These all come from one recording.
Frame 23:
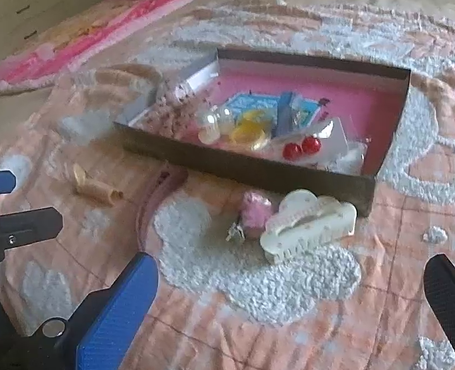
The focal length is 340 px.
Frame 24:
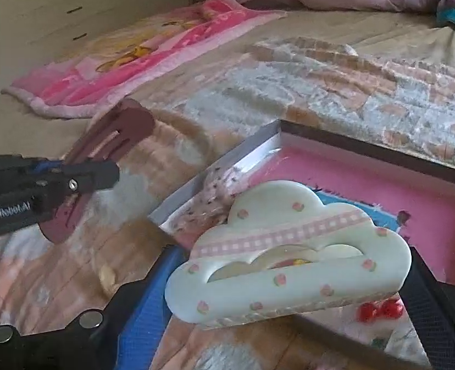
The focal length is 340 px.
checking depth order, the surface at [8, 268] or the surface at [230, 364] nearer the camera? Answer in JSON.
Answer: {"estimate": "surface at [230, 364]"}
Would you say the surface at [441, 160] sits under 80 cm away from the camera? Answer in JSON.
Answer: {"estimate": true}
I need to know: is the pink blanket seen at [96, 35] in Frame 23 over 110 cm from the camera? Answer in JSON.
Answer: {"estimate": false}
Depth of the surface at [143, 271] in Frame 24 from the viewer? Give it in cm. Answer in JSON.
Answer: {"estimate_cm": 32.8}
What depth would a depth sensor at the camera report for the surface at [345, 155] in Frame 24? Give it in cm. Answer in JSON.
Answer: {"estimate_cm": 39.5}
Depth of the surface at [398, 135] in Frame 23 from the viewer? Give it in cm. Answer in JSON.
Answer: {"estimate_cm": 32.5}
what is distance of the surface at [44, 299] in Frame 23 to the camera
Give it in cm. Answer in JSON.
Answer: {"estimate_cm": 28.5}
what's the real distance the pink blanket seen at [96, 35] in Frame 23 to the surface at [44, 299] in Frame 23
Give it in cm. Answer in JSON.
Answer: {"estimate_cm": 77.9}
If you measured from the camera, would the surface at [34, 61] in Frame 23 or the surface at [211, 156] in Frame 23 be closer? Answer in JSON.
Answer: {"estimate": "surface at [211, 156] in Frame 23"}
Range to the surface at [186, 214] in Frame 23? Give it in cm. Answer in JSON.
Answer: {"estimate_cm": 30.9}
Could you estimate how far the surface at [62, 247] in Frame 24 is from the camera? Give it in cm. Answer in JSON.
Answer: {"estimate_cm": 37.0}
